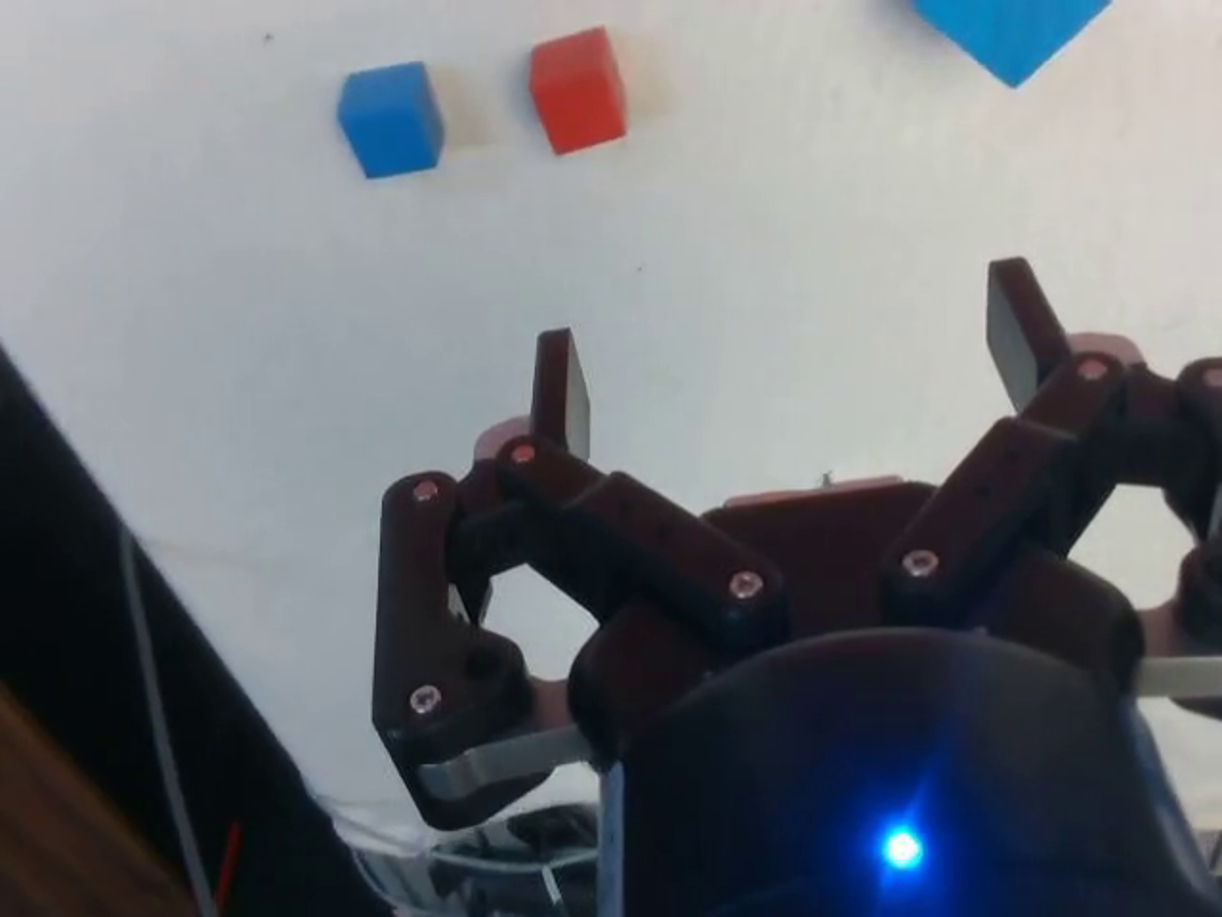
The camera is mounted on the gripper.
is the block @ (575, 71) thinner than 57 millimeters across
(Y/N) Y.
